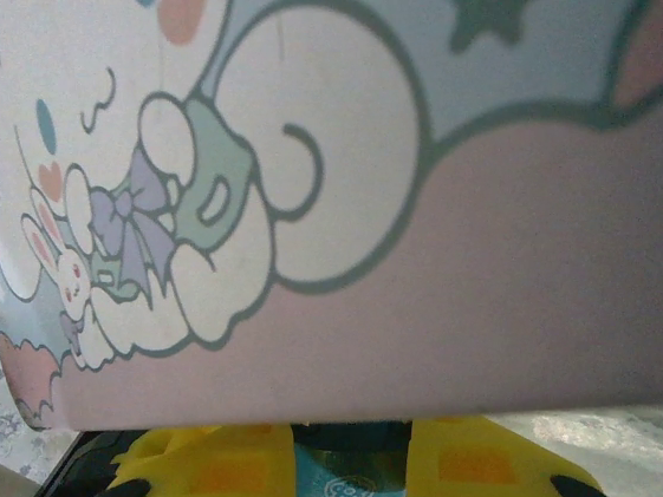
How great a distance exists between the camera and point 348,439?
0.276 feet

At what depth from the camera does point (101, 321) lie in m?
0.066

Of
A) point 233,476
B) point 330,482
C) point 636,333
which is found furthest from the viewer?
point 330,482

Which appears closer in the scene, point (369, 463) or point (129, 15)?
point (129, 15)

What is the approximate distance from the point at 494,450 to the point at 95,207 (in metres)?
0.068

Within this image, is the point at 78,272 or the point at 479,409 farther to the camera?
the point at 78,272

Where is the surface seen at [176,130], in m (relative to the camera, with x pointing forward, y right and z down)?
(0.047, -0.016, -0.012)

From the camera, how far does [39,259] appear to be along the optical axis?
75 mm

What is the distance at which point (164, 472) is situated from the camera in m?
0.066

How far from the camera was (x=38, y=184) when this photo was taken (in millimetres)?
69

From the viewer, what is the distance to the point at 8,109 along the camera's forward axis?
2.77 inches

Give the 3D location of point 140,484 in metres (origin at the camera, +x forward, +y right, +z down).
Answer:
(0.063, -0.026, 0.032)

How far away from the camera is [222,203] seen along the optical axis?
45 mm

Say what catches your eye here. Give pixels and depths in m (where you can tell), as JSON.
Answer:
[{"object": "small blue padlock", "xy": [349, 486], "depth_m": 0.084}, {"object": "pastel cartoon tin", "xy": [436, 262]}]

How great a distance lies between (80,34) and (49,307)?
4.5 centimetres

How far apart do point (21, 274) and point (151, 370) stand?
39mm

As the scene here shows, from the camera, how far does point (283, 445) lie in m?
0.074

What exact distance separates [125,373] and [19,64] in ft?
0.150
